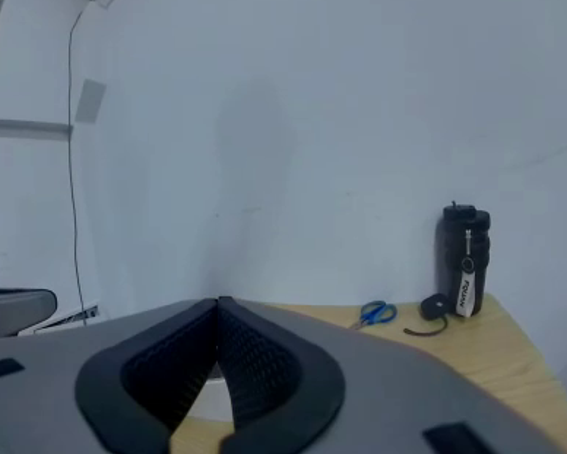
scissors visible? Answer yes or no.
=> yes
